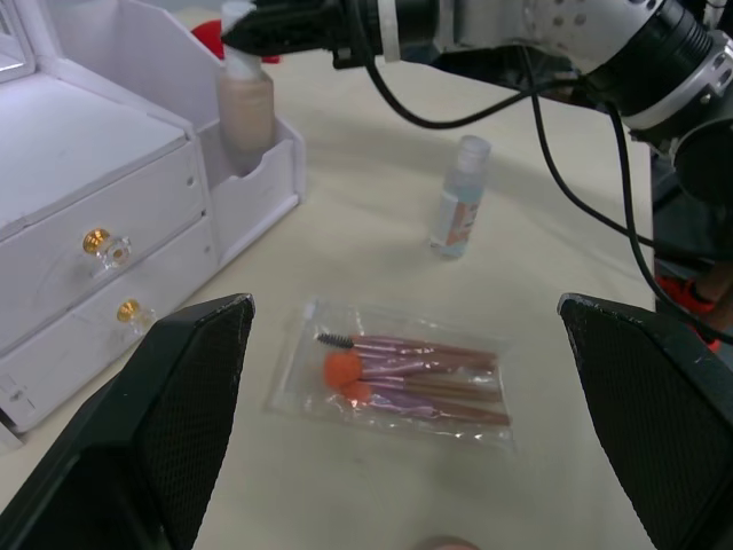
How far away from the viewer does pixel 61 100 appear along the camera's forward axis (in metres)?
0.284

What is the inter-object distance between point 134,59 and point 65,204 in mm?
238

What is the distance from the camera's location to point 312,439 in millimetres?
260

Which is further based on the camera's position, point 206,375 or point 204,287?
point 204,287

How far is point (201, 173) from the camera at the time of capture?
0.282 metres

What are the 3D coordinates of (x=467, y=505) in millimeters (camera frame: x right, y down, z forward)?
(54, 124, 238)

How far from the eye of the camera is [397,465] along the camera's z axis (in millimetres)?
251

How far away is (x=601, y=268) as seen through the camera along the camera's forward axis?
1.262 ft

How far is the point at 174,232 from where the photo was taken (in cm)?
28.0

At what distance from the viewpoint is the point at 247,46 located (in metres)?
0.299

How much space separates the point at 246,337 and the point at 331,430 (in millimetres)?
187

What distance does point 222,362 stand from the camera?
0.080 metres

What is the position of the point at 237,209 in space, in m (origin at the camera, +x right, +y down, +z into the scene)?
(-0.096, -0.048, 0.341)

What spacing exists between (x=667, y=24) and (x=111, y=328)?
1.159ft

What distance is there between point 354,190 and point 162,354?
390mm

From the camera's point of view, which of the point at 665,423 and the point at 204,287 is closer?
the point at 665,423

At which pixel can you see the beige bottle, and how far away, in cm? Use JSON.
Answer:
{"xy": [246, 112], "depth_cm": 33.9}

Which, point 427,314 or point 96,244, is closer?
point 96,244
